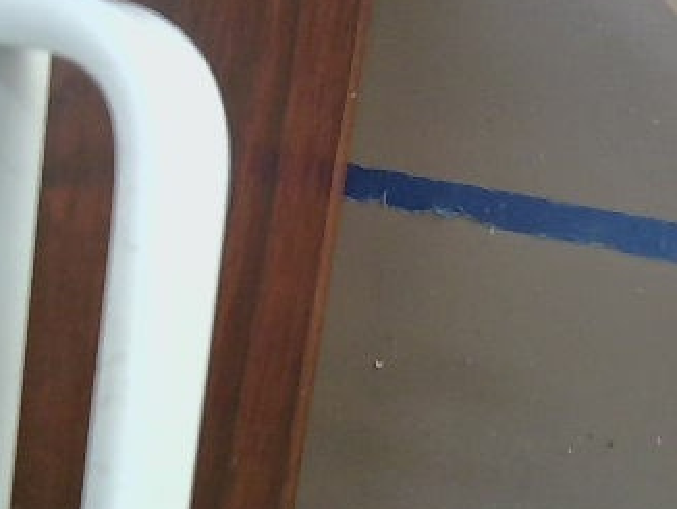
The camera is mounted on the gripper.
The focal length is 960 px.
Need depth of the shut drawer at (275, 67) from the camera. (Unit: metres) Depth: 0.207 metres.
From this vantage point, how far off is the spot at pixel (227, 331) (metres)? Its depth is about 0.211 metres.
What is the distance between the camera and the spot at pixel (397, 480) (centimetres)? Roughly 26.3 centimetres from the viewpoint.
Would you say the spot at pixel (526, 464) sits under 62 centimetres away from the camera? Yes.
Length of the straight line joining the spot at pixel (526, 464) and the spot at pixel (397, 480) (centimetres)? My estimate is 3.6 centimetres.
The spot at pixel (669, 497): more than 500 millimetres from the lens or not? No.
